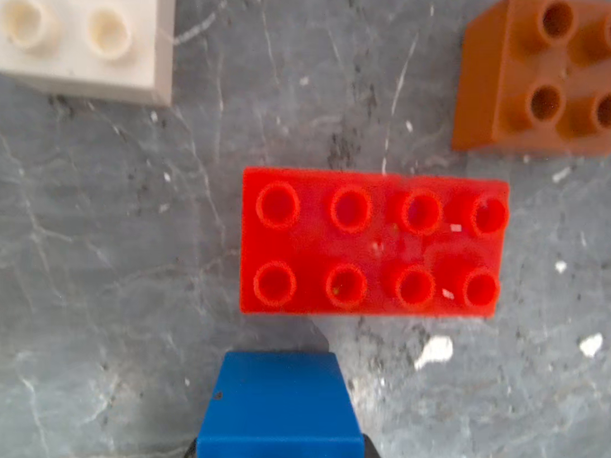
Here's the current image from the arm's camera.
The length of the long red brick near column 370, row 247 is about 63 mm.
The camera is separated from the blue brick near column 278, row 413 by 79 mm.
From the image, the width of the long red brick near column 370, row 247 is estimated at 31 mm.
